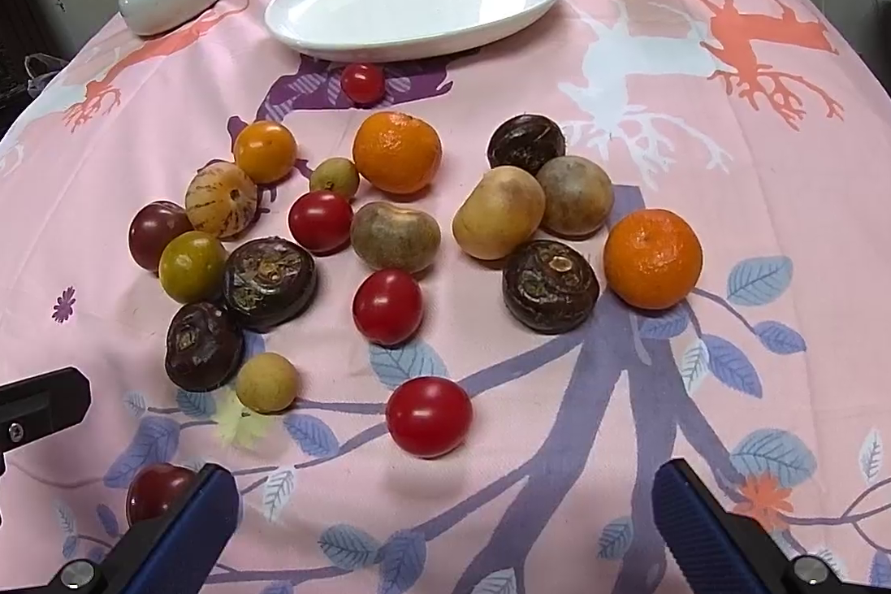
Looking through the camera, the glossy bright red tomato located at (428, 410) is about 18.1 centimeters away.
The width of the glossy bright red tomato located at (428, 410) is 3.2 centimeters.
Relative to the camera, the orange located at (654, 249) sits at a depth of 19.6 centimeters.
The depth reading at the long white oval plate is 38.0 centimeters.
